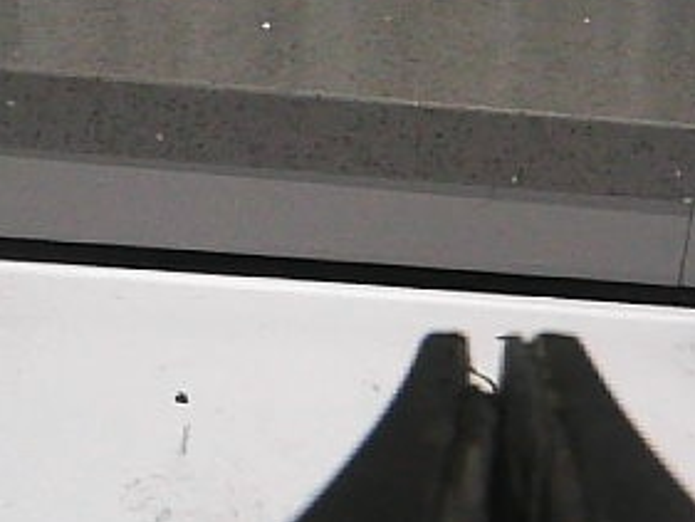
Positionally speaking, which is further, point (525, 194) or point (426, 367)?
point (525, 194)

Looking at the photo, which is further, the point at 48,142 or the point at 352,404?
the point at 48,142

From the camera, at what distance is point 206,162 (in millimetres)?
589

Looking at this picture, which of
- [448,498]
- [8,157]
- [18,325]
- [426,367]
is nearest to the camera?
[448,498]

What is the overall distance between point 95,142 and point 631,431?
515 millimetres

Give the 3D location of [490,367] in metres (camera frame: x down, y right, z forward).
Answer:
(0.047, 0.063, 0.536)

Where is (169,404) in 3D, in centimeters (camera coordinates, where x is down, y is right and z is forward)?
(5.6, -6.9, 50.5)

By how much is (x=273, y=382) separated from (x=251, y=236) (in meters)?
0.111

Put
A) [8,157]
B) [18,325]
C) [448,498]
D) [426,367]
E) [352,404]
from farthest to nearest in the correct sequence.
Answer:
1. [8,157]
2. [18,325]
3. [352,404]
4. [426,367]
5. [448,498]

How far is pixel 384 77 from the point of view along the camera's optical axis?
596 mm

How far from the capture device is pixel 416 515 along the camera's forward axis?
0.086 m

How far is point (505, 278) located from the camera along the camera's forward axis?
609 mm

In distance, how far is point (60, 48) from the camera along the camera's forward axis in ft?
2.000

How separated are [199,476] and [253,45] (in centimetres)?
25.4

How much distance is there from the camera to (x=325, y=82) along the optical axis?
583 mm

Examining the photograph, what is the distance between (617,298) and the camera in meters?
0.614

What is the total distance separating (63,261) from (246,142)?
11.1cm

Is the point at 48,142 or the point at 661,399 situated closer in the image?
the point at 661,399

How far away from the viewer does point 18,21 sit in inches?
25.57

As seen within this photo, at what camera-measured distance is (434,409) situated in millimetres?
106

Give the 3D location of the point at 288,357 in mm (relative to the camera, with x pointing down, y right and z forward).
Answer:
(41, -25, 540)

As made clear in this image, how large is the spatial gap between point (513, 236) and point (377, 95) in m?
0.099
